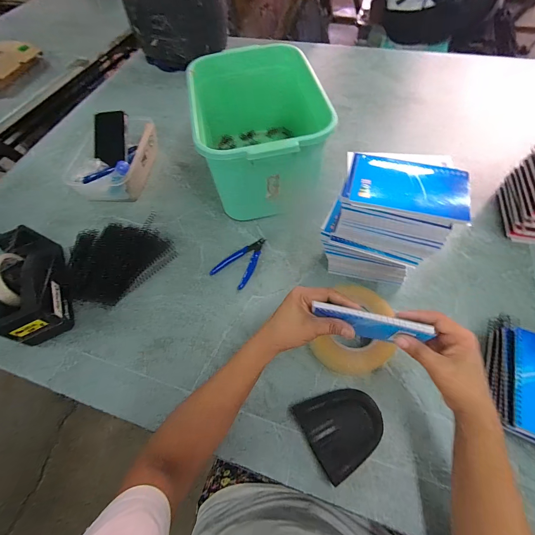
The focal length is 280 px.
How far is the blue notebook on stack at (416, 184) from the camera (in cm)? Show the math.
Opposite edges: (347, 179), (470, 199)
Physical span ≈ 14.9 cm
Span in the image = √((470 − 347)² + (199 − 179)²) = 125 px
Depth = focal length × physical span / span in the image = 280 × 14.9 / 125 = 33.4 cm
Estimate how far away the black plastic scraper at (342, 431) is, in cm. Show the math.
Opposite edges: (294, 403), (339, 484)
Physical span ≈ 13.0 cm
Span in the image = √((339 − 294)² + (484 − 403)²) = 93 px
Depth = focal length × physical span / span in the image = 280 × 13.0 / 93 = 39.1 cm
